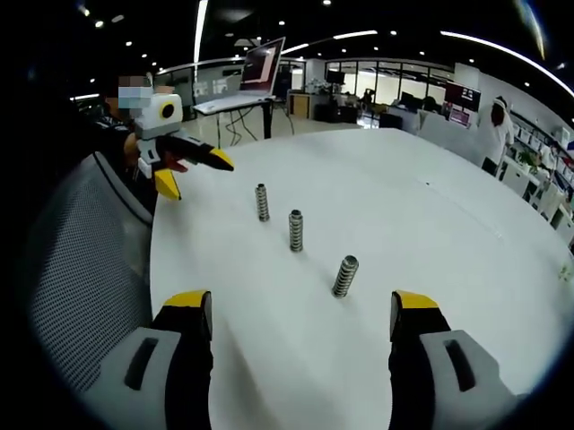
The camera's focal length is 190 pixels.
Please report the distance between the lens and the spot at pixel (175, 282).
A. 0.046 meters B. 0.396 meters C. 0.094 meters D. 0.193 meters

D

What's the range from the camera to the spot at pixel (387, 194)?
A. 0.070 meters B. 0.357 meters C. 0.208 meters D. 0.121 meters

B

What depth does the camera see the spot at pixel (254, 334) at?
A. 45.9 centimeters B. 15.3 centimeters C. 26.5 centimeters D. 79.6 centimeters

B

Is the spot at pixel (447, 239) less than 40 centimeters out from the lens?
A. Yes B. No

A

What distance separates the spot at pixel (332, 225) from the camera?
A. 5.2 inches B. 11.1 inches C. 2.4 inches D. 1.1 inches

B

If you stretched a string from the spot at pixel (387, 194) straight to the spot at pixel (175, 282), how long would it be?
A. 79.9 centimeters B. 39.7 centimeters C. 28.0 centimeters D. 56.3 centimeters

B

